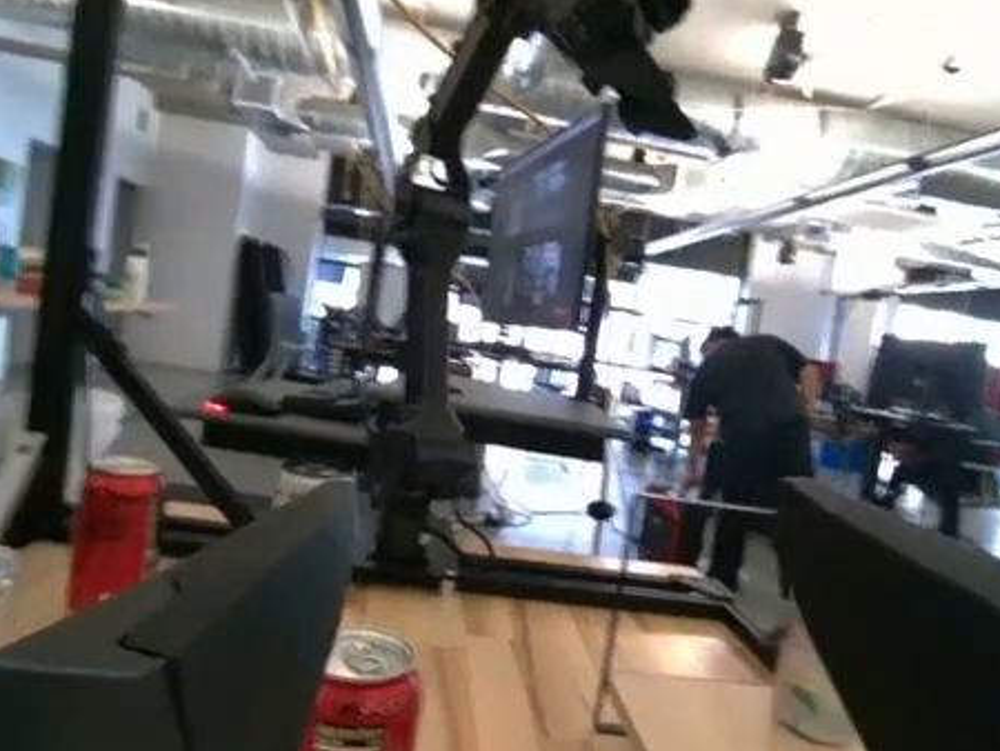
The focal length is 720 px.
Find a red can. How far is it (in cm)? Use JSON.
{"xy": [114, 525], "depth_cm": 55.3}
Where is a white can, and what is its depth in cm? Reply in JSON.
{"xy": [810, 709], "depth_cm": 47.3}
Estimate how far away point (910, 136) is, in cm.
431.6
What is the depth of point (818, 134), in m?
4.346
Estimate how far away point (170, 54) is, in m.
4.480
